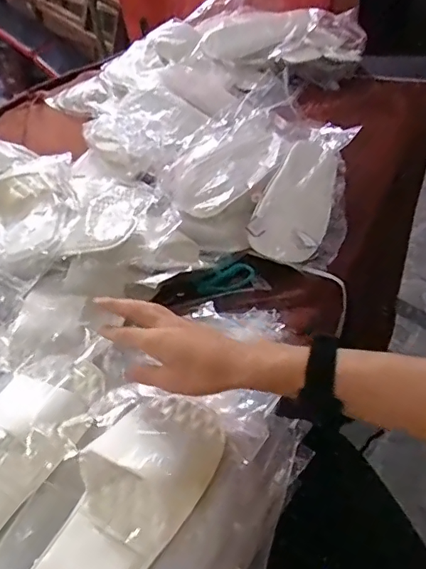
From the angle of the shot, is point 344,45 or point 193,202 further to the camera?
point 344,45

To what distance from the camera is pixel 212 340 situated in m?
0.436

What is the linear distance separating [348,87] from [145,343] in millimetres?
936

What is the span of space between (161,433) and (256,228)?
325 mm

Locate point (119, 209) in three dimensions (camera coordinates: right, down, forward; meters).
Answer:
(-0.121, -0.098, 0.654)

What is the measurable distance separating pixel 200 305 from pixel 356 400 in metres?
0.254

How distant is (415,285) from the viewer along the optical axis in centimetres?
175.7

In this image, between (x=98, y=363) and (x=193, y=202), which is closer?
(x=98, y=363)

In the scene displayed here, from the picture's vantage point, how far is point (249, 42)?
1.136 metres

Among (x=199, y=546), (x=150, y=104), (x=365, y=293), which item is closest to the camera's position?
(x=199, y=546)

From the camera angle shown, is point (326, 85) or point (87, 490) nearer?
point (87, 490)

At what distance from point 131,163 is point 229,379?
44.4 centimetres

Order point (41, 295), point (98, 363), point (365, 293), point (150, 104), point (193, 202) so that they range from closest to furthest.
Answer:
point (98, 363) < point (41, 295) < point (193, 202) < point (150, 104) < point (365, 293)

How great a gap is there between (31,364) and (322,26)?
0.982 metres

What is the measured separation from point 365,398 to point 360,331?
1116mm

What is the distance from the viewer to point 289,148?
0.760 metres

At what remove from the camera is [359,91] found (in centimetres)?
116.0

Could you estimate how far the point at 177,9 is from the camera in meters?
2.477

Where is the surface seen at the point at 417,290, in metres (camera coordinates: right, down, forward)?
(0.722, 0.023, 1.759)

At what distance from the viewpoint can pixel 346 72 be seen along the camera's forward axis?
1.123m

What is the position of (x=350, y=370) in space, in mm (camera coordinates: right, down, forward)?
(108, 67, 387)

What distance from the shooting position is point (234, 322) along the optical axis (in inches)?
21.88

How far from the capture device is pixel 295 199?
0.685m
